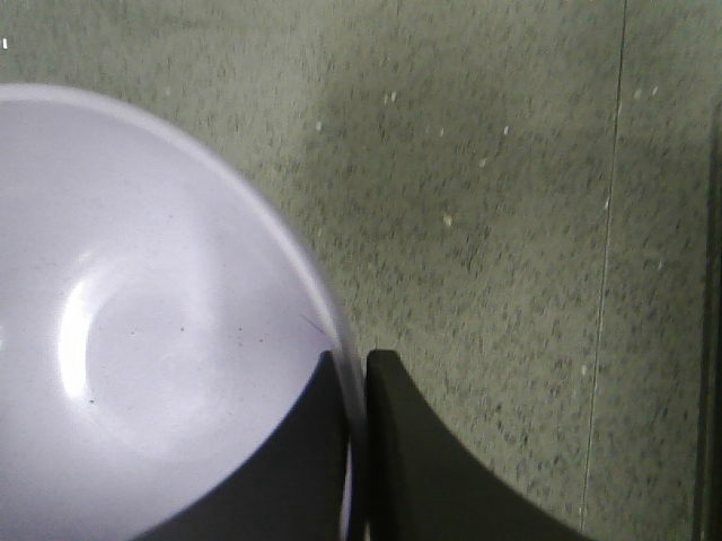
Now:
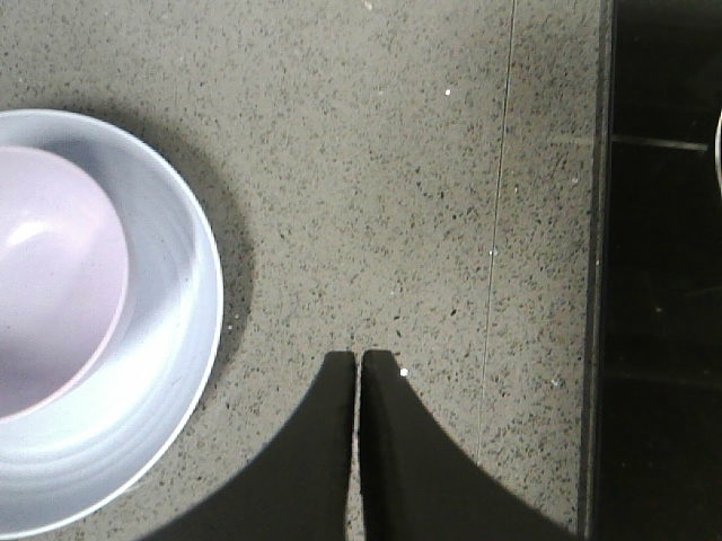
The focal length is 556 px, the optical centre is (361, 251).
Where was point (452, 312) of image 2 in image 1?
out of view
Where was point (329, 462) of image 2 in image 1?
on the gripper
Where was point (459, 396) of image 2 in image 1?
out of view
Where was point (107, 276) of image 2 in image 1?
hidden
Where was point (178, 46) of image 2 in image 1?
hidden
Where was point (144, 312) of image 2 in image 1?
out of view
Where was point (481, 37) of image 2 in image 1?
[570, 262]
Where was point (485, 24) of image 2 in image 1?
[575, 246]
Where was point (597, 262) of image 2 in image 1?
out of view
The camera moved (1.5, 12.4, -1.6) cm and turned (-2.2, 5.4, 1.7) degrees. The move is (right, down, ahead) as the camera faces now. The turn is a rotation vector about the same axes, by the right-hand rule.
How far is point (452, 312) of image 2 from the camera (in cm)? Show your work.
In image 1: out of view, so can't triangulate
Estimated depth ≈ 31.3 cm
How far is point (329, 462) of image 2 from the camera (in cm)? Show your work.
In image 1: it moves with the camera, so can't triangulate
Estimated depth ≈ 7.5 cm
